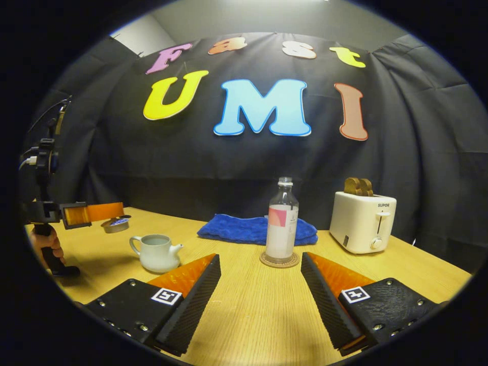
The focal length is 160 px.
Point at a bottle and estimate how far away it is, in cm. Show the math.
Pixel: (284, 205)
Opposite edges: (268, 218), (297, 221)
Size in pixels = sqrt((297 - 268)**2 + (221 - 218)**2) = 29 px
True size ~ 5.6 cm
Depth = focal length * true size / size in pixels = 160 * 5.6 / 29 = 30.9 cm
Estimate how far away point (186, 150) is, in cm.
55.4
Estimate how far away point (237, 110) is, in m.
0.547
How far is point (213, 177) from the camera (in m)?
0.561
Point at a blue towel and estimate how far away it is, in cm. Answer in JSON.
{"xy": [232, 229], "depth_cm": 45.9}
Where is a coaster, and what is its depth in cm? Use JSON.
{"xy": [293, 261], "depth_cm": 31.9}
